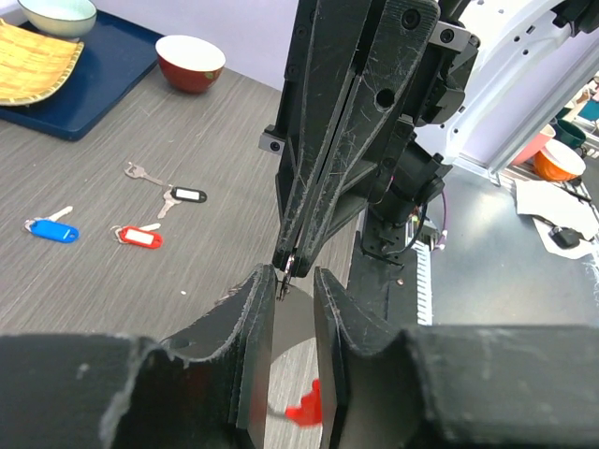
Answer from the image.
Input: If a marble started at the plain silver key located at column 136, row 172 and rolled straight toward the left edge of the photo, would it cross the photo's centre line?
Output: no
Input: If every pixel's y were replaced by height minus y, which side would the red-headed key located at column 146, row 238 land on, left or right?
Output: left
